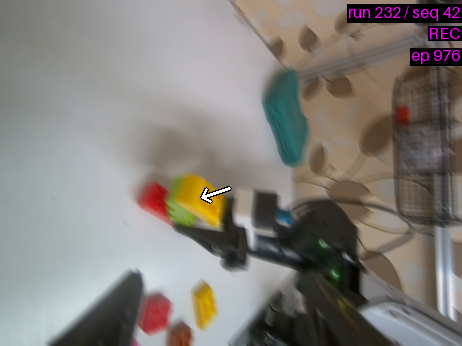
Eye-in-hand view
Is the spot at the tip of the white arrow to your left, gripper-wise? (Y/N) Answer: Y
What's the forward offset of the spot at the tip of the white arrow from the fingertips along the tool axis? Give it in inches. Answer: about 5.1 in
